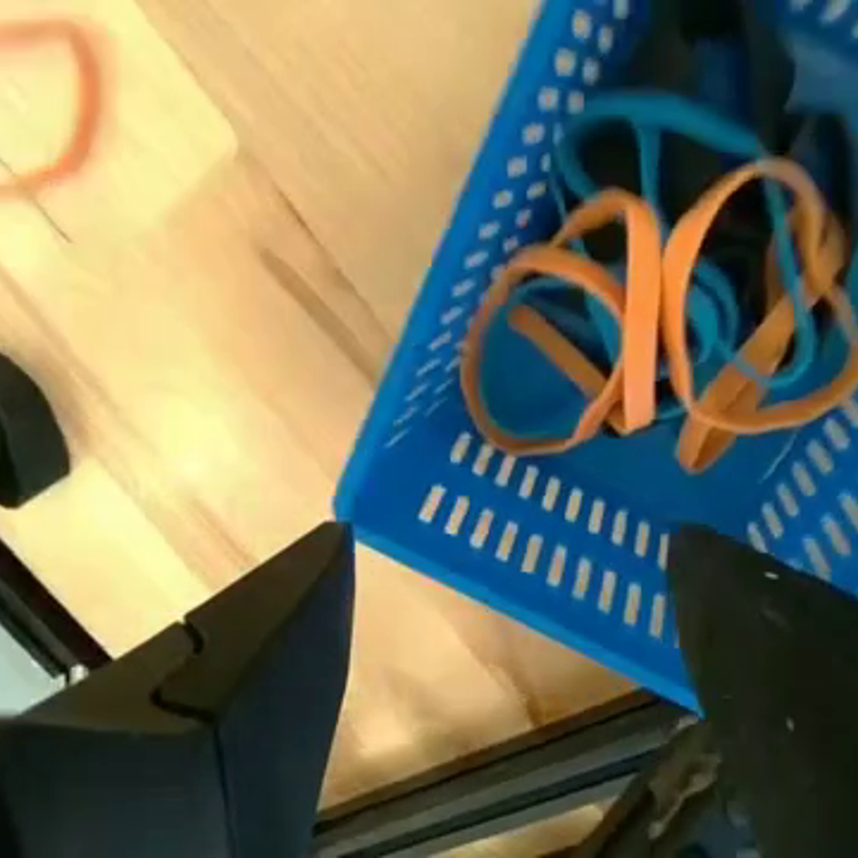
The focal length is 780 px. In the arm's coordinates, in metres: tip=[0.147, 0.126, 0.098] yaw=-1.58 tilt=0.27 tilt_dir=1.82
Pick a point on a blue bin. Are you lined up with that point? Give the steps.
Blue bin: pixel (642, 489)
Going straight down, the gripper lands at: (592, 338)
Error right in the image ≈ 0.017 m
Error up in the image ≈ -0.048 m
Image right, in the arm's axes = (cos(yaw), sin(yaw)) = (cos(-1.58), sin(-1.58)) = (-0.009, -1.000)
Image up, in the arm's axes = (-sin(yaw), cos(yaw)) = (1.000, -0.009)
Move = error right × image right + error up × image up = 0.017 × (-0.009, -1.000) + (-0.048) × (1.000, -0.009) = (-0.048, -0.017) m
New position = tip + move = (0.147, 0.126) + (-0.048, -0.017) = (0.099, 0.109) m
Length of the move = √((-0.048)² + (-0.017)²) = 0.051 m
Lined up (within 0.02 m)? 0.051 ≥ 0.02, so no
